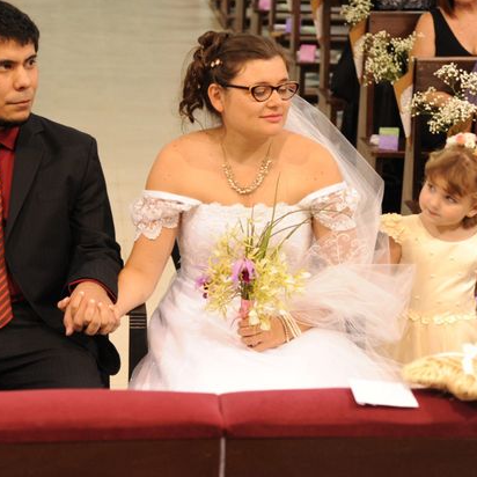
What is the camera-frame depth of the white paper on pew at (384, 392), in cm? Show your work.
Edge pixels: (350, 392), (414, 396)
True span across the view: about 12.4 cm
Apparent span = sqrt((414 - 350)^2 + (396 - 392)^2) = 64 px
Focal length: about 1260 px
Depth = focal length * true span / apparent span = 1260 * 12.4 / 64 = 244.1 cm
